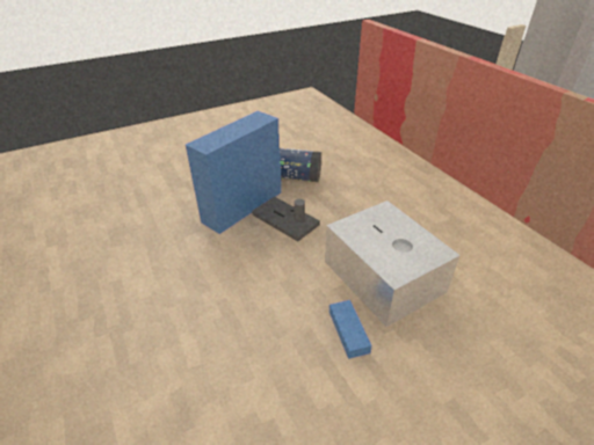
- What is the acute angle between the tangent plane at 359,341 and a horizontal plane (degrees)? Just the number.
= 1
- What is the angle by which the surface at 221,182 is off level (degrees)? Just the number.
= 90
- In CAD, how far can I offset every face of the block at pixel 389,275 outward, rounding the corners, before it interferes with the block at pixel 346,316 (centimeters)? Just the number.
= 2.1
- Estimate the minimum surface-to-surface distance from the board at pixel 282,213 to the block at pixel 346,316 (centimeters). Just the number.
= 14.5
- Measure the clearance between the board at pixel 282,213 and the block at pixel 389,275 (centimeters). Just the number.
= 6.0
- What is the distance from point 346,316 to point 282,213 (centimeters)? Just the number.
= 23.8
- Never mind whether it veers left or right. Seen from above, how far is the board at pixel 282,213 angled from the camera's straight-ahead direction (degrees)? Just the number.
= 48
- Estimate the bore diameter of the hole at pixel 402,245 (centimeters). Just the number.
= 2.7
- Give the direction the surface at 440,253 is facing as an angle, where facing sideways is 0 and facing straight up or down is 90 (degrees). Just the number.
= 90
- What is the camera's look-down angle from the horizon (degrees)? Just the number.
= 39
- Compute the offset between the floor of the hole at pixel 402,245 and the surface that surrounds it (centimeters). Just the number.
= 0.7
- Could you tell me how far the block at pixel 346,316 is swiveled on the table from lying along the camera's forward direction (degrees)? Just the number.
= 15
